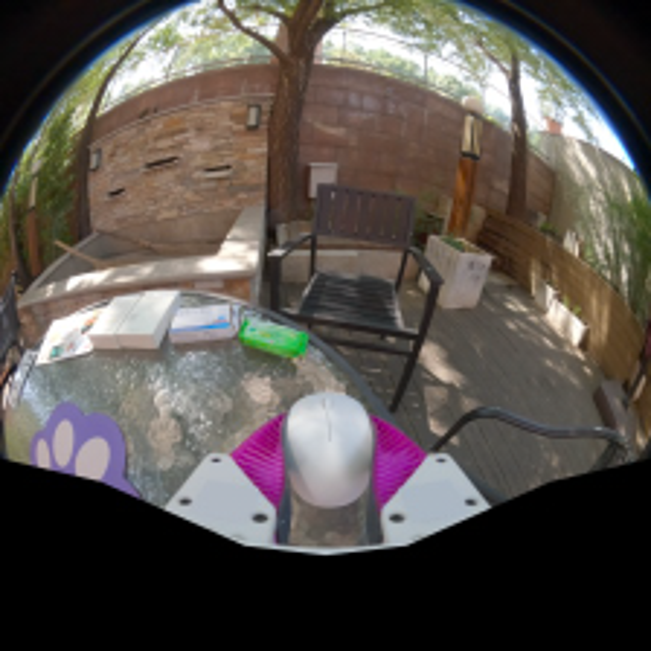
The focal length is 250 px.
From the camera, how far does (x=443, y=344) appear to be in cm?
159.6

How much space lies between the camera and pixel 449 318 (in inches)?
73.84

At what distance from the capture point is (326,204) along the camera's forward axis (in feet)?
3.669

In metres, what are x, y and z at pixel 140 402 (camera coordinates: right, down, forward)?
(-0.219, 0.092, 0.230)

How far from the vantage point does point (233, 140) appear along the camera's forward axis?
6.885 feet

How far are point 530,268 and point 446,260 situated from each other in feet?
6.560

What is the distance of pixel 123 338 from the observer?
11.38 inches

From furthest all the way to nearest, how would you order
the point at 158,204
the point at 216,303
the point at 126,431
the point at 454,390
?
1. the point at 158,204
2. the point at 454,390
3. the point at 216,303
4. the point at 126,431

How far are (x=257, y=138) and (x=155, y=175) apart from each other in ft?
4.228

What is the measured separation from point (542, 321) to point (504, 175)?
8.953 feet

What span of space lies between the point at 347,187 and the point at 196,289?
896 millimetres

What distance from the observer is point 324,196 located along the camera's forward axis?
1101 mm

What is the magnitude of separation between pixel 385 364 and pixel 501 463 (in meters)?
0.893

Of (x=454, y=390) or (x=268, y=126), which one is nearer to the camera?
(x=454, y=390)

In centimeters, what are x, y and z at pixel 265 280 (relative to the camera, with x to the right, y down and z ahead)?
(-49.9, -36.8, 206.0)

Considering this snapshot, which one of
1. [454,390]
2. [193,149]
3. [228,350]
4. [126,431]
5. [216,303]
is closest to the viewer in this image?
[126,431]

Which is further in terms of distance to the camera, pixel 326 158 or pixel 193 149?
pixel 326 158

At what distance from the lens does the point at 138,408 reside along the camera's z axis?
0.731 feet

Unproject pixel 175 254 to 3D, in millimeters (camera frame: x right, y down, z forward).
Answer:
(-1635, -767, 2348)

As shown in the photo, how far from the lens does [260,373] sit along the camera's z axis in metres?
0.296

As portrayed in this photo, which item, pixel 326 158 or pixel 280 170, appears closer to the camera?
pixel 280 170

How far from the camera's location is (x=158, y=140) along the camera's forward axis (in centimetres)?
178.4

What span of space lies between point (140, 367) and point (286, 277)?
6.120ft
